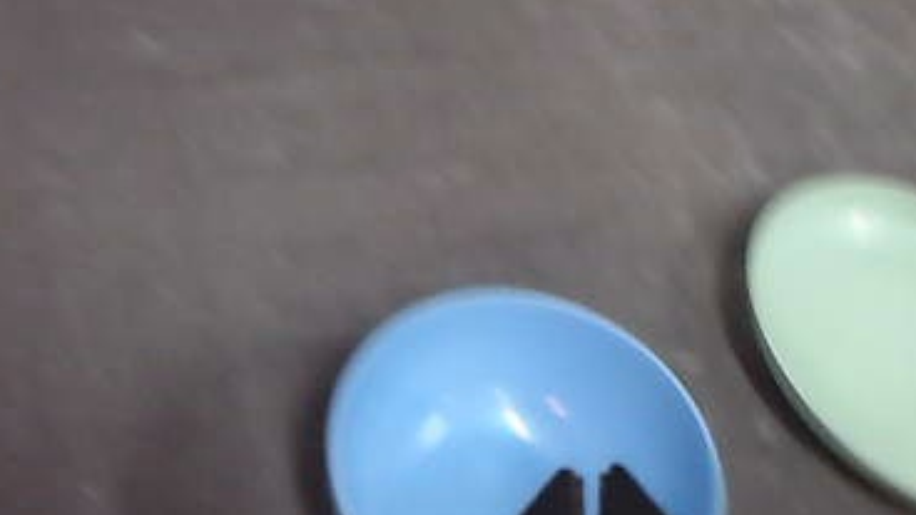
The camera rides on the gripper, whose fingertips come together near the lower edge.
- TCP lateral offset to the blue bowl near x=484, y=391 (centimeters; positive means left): 4
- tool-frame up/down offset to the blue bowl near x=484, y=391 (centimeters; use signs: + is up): -13
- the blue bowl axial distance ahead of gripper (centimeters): 27
